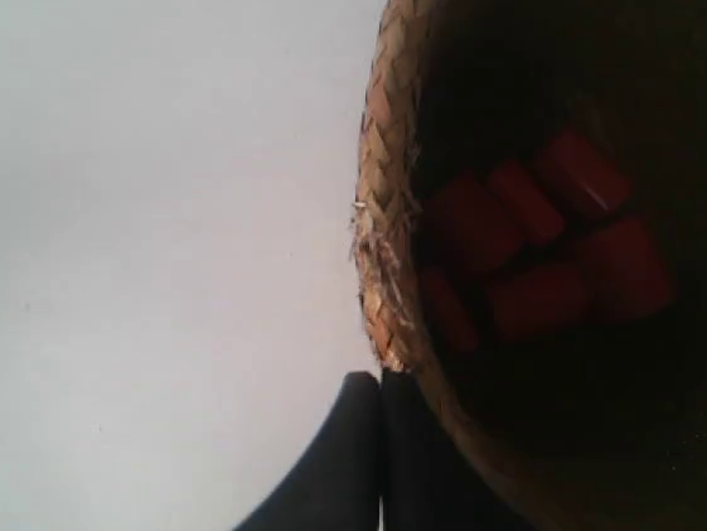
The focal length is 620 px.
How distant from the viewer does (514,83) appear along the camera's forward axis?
389 millimetres

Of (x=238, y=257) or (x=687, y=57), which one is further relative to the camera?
(x=238, y=257)

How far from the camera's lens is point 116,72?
38.1cm

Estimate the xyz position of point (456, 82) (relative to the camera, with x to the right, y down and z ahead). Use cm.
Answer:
(6.5, -11.4, 38.5)

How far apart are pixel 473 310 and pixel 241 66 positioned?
0.680 ft

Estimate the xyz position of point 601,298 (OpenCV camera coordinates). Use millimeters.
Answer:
(140, 18, 348)

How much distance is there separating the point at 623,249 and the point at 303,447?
213mm

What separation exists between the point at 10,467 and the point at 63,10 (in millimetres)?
268

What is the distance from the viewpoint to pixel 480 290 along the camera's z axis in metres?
0.354

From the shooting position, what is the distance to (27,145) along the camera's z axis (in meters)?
0.372

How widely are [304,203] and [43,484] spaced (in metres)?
0.213

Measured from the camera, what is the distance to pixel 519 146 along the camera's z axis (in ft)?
1.281

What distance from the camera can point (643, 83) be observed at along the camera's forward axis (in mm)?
347

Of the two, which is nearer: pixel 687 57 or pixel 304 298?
pixel 687 57

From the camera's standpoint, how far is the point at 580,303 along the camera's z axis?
13.77 inches

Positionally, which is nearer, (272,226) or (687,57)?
(687,57)

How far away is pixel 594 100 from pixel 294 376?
249mm

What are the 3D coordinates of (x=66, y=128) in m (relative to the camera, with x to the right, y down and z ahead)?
(-0.170, -0.082, 0.375)

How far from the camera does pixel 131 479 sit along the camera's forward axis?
0.356m

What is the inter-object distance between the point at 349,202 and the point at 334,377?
0.351 ft

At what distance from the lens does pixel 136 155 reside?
376mm
